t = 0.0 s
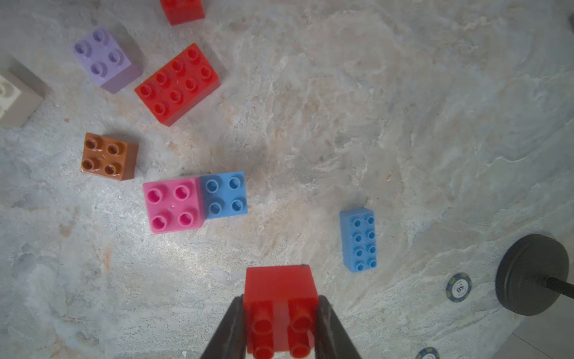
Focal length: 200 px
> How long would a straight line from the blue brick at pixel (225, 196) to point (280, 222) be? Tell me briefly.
Roughly 89mm.
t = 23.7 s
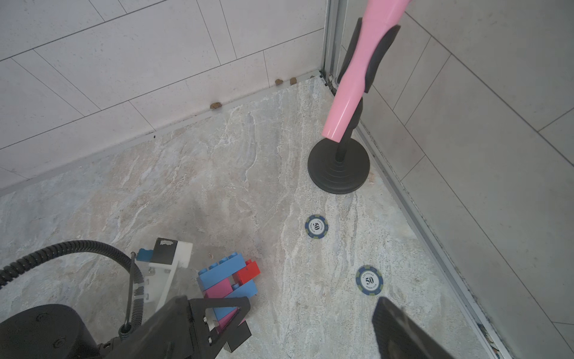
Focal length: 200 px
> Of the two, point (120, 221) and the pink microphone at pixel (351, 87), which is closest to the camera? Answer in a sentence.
The pink microphone at pixel (351, 87) is closer.
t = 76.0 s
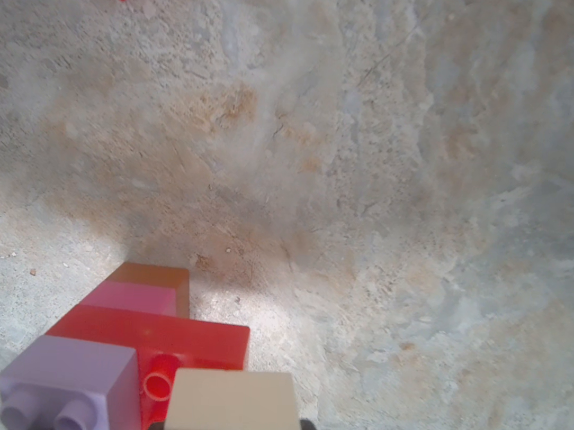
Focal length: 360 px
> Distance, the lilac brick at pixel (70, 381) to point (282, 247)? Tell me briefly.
91mm
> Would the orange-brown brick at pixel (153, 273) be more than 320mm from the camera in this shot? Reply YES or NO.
NO.
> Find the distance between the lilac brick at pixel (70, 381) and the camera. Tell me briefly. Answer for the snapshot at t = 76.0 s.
Approximately 82mm.
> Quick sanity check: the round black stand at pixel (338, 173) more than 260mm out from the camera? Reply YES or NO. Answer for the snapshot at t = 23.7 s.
YES.
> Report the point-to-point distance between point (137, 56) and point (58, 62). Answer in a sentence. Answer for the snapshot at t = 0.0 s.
I get 62mm.
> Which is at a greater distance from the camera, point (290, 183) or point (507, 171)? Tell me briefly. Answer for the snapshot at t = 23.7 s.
Looks like point (290, 183).
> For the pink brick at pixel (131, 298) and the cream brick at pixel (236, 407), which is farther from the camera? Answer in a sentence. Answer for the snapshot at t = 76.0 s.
That would be the pink brick.
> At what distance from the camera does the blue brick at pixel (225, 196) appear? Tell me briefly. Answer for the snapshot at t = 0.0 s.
About 156mm from the camera.
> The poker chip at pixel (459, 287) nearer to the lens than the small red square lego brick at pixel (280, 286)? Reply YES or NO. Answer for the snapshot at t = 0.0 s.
NO.
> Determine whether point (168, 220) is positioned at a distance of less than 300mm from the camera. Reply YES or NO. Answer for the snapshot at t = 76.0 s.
YES.
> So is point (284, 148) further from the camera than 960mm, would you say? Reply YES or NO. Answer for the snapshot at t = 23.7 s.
NO.
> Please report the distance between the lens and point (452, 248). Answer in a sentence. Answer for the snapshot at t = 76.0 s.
Its depth is about 150mm.
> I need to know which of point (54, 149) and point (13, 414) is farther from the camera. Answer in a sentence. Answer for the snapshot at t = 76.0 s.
The more distant is point (54, 149).
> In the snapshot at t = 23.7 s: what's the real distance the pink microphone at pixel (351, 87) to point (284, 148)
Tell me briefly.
Just about 231mm.
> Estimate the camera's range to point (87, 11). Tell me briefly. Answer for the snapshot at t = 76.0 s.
Approximately 128mm.
